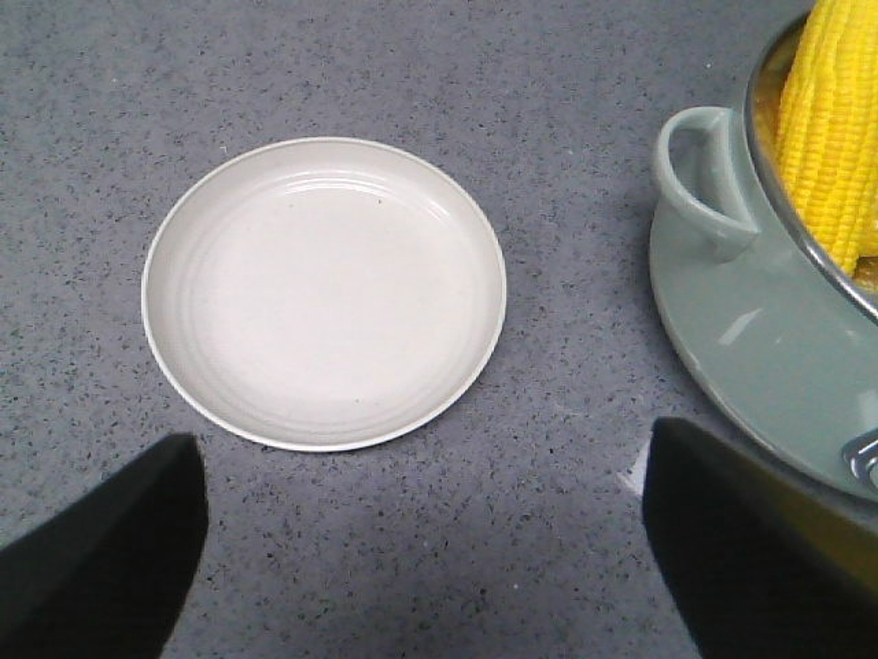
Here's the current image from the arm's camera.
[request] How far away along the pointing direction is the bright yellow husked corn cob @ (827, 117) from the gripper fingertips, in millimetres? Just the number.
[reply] 210
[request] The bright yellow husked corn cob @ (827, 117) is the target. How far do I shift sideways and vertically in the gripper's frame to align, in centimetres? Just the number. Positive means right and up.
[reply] (18.2, 3.6)
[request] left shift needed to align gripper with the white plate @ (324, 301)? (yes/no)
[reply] yes
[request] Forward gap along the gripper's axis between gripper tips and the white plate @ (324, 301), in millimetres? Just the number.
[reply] 260
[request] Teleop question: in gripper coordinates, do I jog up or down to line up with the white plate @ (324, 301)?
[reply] down
